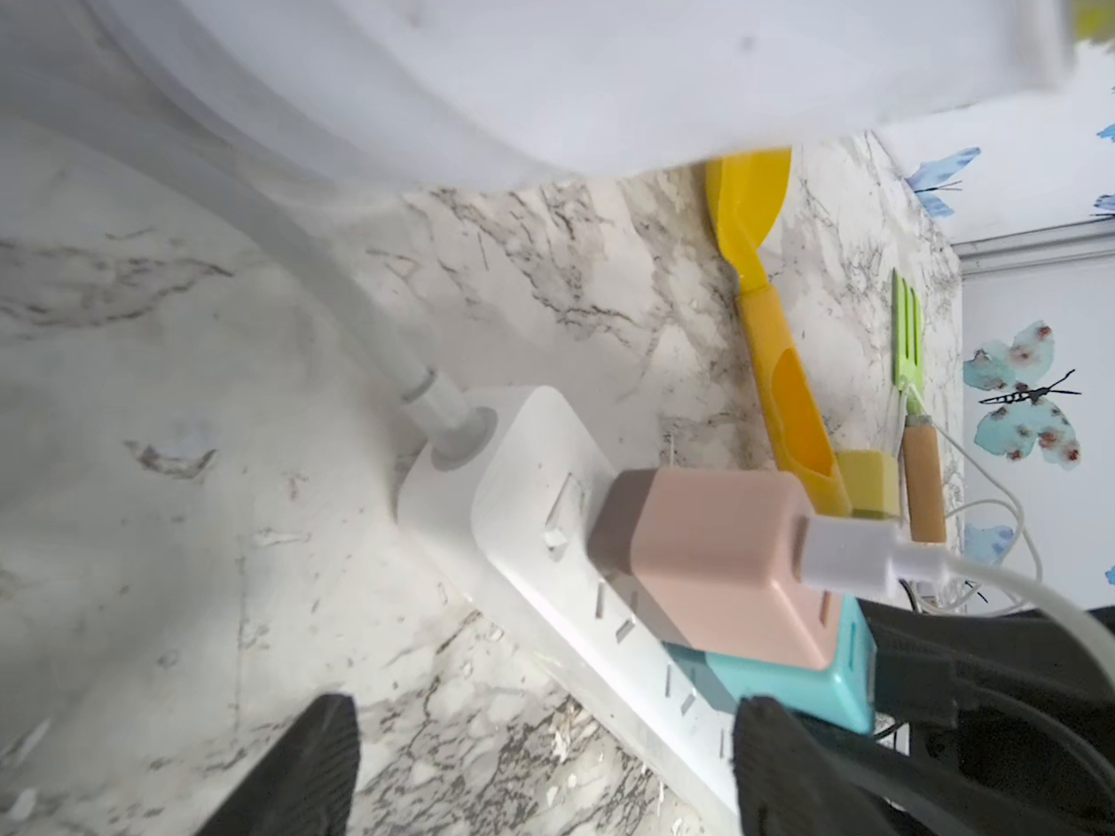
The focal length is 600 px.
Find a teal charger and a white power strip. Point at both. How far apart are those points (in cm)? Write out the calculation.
Teal charger: at (831, 693), depth ≈ 13.5 cm
White power strip: at (500, 516), depth ≈ 12.3 cm
Difference across the image ≈ 8.4 cm
Depth difference = 13.5 - 12.3 = 1.2 cm
Total distance = sqrt(difference across the image^2 + depth difference^2) = sqrt(8.4^2 + 1.2^2) = 8.5 cm
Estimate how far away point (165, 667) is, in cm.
10.4
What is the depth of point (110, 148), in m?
0.100
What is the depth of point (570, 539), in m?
0.136
